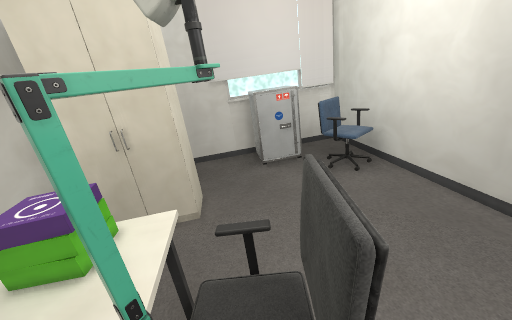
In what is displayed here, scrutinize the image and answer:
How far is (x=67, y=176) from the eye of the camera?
28.6 cm

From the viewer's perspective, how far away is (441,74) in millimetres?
1951

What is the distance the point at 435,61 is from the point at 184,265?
9.031 ft

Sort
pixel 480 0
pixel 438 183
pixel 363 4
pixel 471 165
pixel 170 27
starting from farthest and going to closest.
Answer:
pixel 170 27 → pixel 363 4 → pixel 438 183 → pixel 471 165 → pixel 480 0

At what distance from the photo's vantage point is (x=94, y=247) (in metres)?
0.319

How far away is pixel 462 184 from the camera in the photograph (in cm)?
194.4

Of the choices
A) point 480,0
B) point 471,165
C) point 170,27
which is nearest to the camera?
point 480,0

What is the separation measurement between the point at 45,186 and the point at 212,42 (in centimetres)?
261.1

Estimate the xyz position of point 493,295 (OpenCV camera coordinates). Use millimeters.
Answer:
(1243, 709, 1147)

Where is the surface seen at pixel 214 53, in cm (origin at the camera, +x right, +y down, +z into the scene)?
(-61.2, -157.0, 323.2)

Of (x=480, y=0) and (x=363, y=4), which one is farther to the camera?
(x=363, y=4)

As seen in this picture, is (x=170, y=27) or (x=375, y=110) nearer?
(x=375, y=110)

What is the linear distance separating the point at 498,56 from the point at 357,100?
1.684m

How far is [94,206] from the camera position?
0.314 metres

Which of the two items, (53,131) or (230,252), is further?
(230,252)

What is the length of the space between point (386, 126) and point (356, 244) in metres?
2.861

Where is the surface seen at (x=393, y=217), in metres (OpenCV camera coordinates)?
(1.136, 0.475, 1.812)

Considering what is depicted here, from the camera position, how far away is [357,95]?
10.442 ft

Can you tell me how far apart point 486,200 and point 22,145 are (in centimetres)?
379.3

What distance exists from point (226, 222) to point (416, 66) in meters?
2.410

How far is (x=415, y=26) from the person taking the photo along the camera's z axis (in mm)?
2108

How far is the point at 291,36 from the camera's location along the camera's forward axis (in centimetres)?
333.5

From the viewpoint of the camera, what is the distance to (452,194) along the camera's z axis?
1991 millimetres
